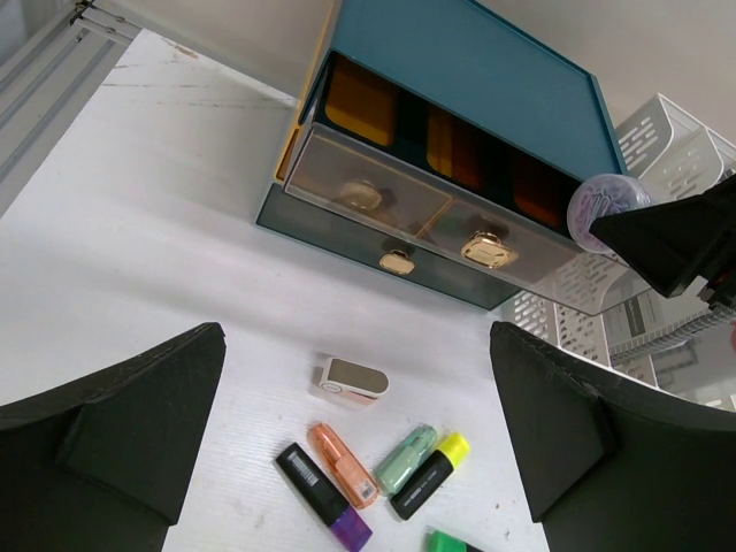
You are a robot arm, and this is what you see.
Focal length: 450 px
Q1. If the photo is rotated 90 degrees clockwise, which ends up farther left: the purple cap @ (351,529) or the brass drawer knob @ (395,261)?
A1. the purple cap

Q2. Which sideways direction, left or right, would bring the gripper nearer to the yellow cap @ (453,447) as the camera sees it?
A2. right

Q3. Would the brass drawer knob have a smaller row number than the yellow cap @ (453,447) in an image array where row 0 is the top?
A3. yes

